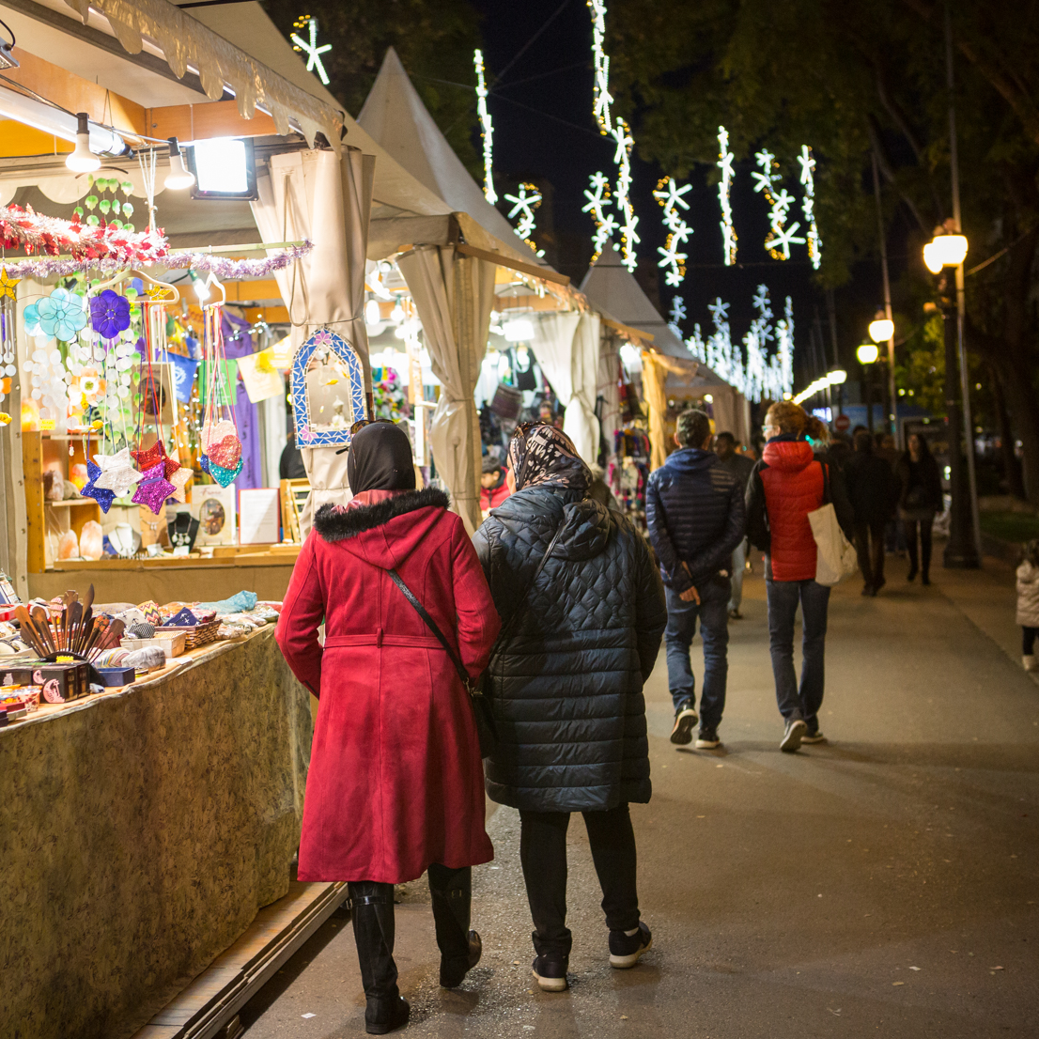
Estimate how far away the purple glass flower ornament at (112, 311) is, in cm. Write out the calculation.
Edges: (109, 289), (109, 339)
Physical size ≈ 25.4 cm
Apparent size = 339 − 289 = 50 px
Focal length ≈ 1290 px
Depth = focal length × physical size / apparent size = 1290 × 25.4 / 50 = 655.3 cm
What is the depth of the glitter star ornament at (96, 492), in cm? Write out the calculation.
Edges: (87, 463), (111, 505)
Physical size ≈ 28.0 cm
Apparent size = √((111 − 87)² + (505 − 463)²) = 48 px
Depth = focal length × physical size / apparent size = 1290 × 28.0 / 48 = 752.5 cm
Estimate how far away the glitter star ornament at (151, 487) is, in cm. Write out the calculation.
Edges: (166, 462), (141, 504)
Physical size ≈ 27.6 cm
Apparent size = √((166 − 141)² + (504 − 462)²) = 49 px
Depth = focal length × physical size / apparent size = 1290 × 27.6 / 49 = 726.6 cm
